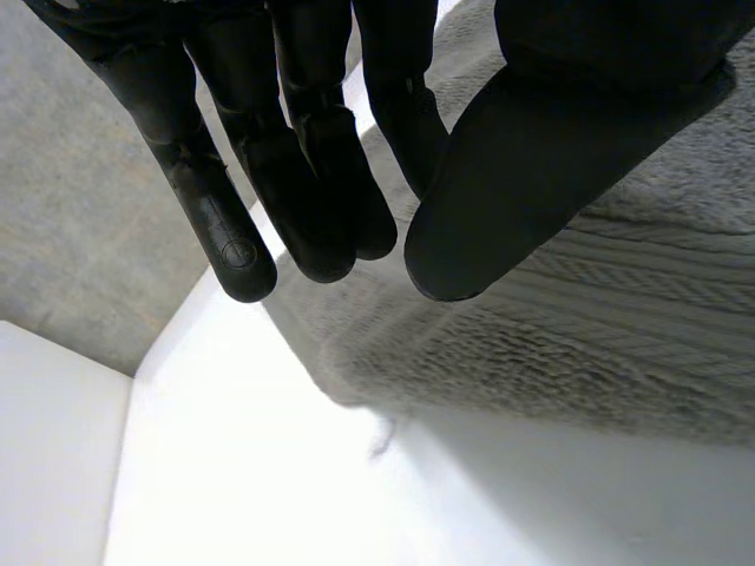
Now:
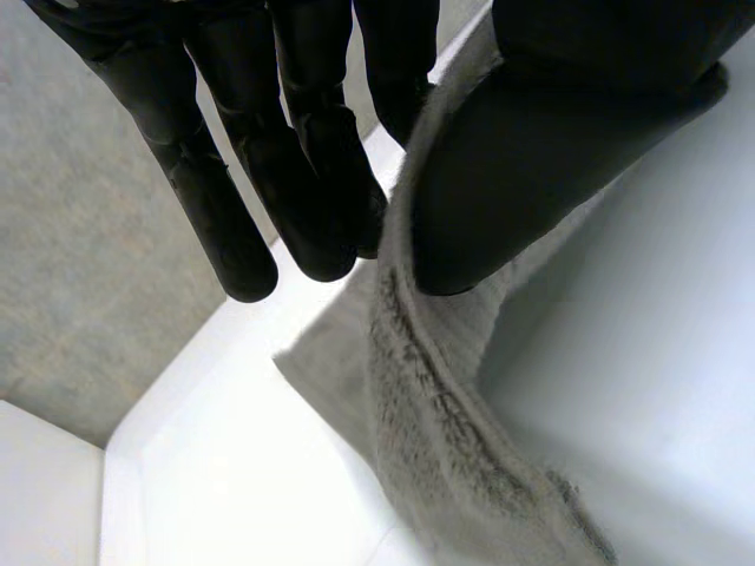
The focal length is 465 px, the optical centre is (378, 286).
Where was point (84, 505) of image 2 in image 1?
[108, 427]
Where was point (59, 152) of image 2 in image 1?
[46, 79]
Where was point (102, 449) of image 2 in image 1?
[131, 378]
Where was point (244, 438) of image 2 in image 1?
[233, 357]
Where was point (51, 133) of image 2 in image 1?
[34, 59]
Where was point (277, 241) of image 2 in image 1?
hidden
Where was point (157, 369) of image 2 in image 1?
[176, 300]
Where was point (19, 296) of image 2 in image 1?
[32, 232]
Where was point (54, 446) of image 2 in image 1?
[83, 374]
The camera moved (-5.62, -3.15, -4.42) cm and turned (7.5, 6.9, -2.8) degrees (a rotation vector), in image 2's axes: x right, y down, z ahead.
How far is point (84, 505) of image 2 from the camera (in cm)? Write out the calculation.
Same point in image 1: (108, 427)
Lens distortion: small
Without the rotation = (108, 427) rotated by (-7.5, -6.9, 2.8) degrees = (1, 495)
Parallax in x = 1 - 84 = -83 px
Pixels from centre = 1 - 378 = -377 px
Depth = (focal length * move right - pixels from centre * move ahead) / parallax = (465 * (-5.62) - (-377) * (-4.42)) / (-83) = (-2613.3 - 1666.34) / (-83) = -4279.64 / (-83) = 51.6 cm
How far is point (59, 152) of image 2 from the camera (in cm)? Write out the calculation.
Same point in image 1: (46, 79)
Lens distortion: small
Without the rotation = (46, 79) rotated by (-7.5, -6.9, 2.8) degrees = (-16, 115)
Parallax in x = -16 - 59 = -75 px
Pixels from centre = -16 - 378 = -394 px
Depth = (focal length * move right - pixels from centre * move ahead) / parallax = (465 * (-5.62) - (-394) * (-4.42)) / (-75) = (-2613.3 - 1741.48) / (-75) = -4354.78 / (-75) = 58.1 cm
